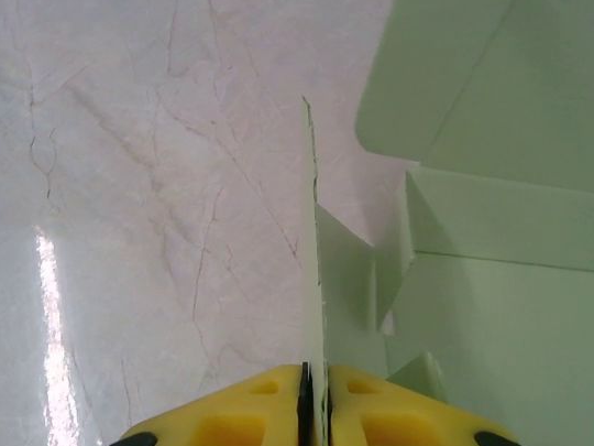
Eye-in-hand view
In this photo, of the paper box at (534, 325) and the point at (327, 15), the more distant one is the point at (327, 15).
